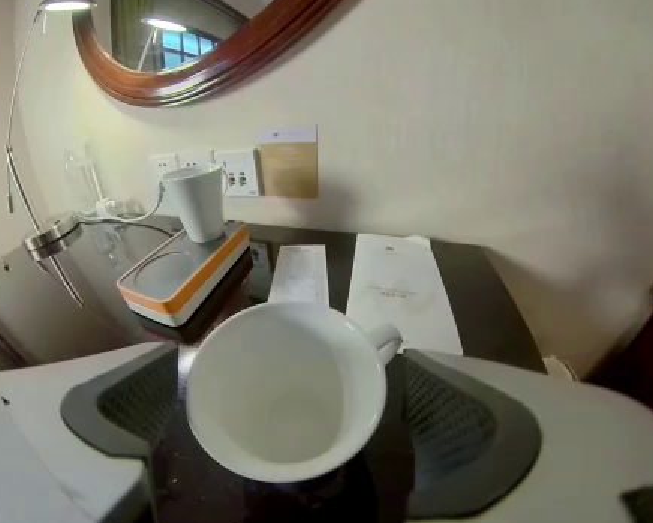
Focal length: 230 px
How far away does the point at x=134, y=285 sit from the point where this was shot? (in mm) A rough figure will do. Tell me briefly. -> About 203 mm from the camera.
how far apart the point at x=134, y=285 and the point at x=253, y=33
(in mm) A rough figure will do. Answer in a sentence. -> It's about 380 mm.
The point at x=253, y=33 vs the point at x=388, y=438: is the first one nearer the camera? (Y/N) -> N
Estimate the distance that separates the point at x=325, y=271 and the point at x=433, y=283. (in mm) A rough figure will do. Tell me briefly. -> Around 138 mm.
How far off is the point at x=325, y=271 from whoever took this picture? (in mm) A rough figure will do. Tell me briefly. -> Close to 298 mm.
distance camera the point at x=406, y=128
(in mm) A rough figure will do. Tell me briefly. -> Depth: 289 mm.
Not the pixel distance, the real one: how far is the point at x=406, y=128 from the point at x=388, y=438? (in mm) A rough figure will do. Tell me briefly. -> 355 mm
